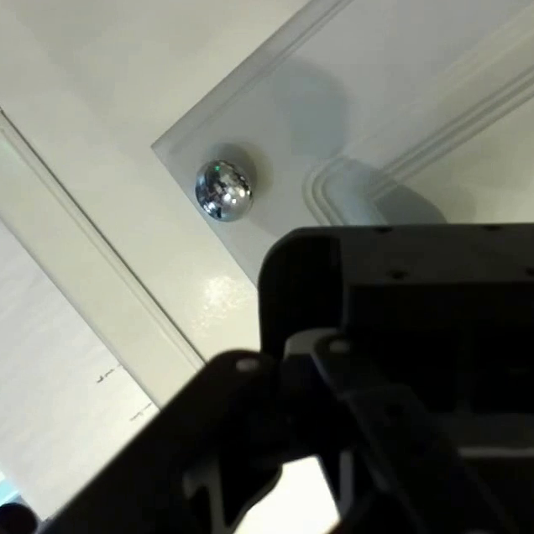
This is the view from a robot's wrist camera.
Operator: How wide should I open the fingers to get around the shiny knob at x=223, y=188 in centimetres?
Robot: 3.3 cm
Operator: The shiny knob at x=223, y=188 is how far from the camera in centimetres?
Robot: 32.3 cm
